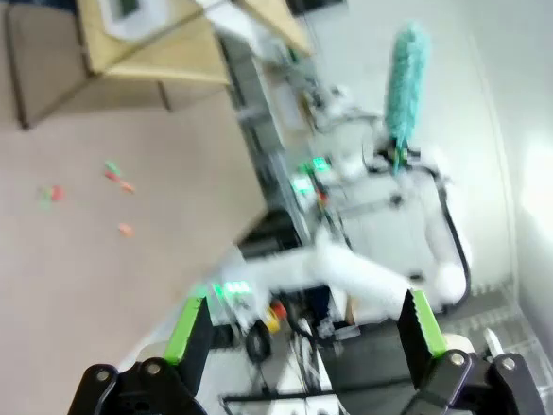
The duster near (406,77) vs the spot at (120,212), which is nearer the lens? the spot at (120,212)
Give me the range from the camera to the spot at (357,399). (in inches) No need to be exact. 101 in
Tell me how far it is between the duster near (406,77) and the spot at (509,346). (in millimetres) 3056 mm
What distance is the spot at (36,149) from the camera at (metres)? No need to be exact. 0.39 m
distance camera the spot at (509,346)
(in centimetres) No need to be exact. 246 cm
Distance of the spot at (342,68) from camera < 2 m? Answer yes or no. no
